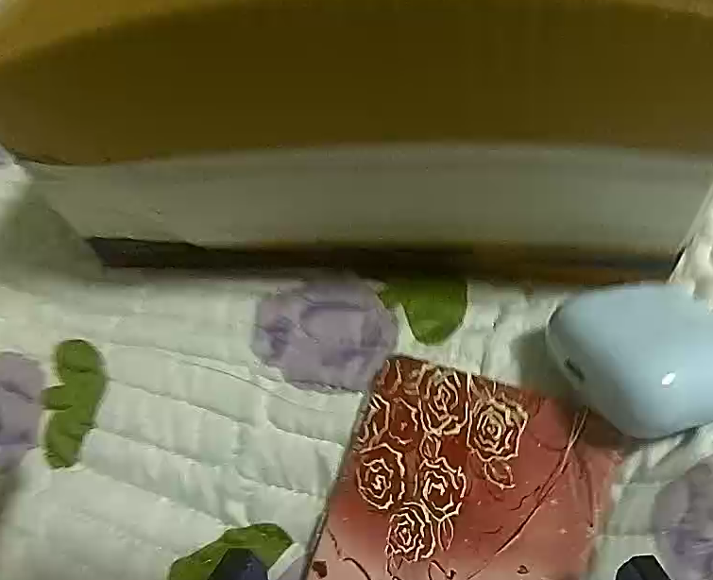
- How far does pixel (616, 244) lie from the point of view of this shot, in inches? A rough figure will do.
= 6
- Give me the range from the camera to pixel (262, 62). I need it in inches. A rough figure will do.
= 5
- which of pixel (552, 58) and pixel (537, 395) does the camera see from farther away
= pixel (537, 395)
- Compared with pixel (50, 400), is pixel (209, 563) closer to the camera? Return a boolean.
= True
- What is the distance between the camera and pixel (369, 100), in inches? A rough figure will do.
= 5
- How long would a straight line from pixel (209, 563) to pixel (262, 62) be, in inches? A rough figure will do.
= 5
